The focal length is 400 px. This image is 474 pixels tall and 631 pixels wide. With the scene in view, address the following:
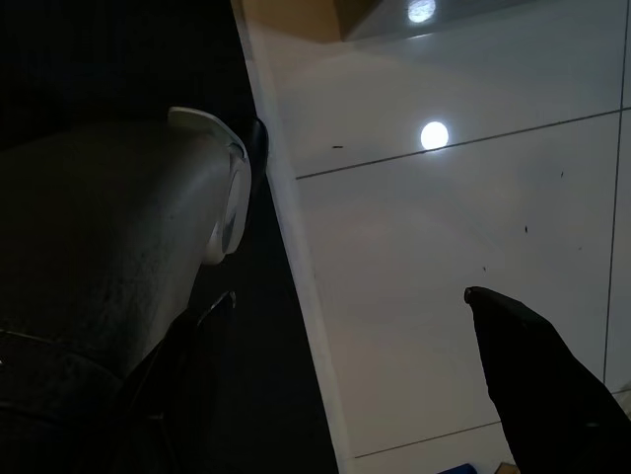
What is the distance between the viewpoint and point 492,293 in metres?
0.104

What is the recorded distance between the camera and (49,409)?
3.00 inches

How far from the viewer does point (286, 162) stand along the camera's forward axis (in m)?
0.595

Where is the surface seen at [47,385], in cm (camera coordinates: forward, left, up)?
(7.8, 5.2, -3.0)

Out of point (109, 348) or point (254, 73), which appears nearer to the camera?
point (109, 348)

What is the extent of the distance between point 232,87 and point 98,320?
0.547 metres

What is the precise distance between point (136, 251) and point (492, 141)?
2.077ft

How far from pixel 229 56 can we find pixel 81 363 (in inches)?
22.02

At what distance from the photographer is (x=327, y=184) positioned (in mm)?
618

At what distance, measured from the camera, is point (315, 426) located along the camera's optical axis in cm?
81.3

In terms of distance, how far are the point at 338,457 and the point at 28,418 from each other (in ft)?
2.640

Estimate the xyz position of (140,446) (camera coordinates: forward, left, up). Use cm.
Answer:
(6.4, 2.8, -3.4)

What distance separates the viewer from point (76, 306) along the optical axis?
0.087 meters

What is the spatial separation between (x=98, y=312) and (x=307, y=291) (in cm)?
59.3

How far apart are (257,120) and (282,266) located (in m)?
0.258

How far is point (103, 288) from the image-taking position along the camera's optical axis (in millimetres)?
93

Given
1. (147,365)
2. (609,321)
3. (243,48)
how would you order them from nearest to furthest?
(147,365)
(243,48)
(609,321)

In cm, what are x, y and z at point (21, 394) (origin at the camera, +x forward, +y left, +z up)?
(7.7, 5.7, -3.1)

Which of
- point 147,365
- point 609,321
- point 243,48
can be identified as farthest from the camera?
point 609,321

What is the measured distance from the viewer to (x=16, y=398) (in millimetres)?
76

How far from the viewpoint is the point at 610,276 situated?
28.15 inches

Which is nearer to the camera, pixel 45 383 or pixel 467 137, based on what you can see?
pixel 45 383
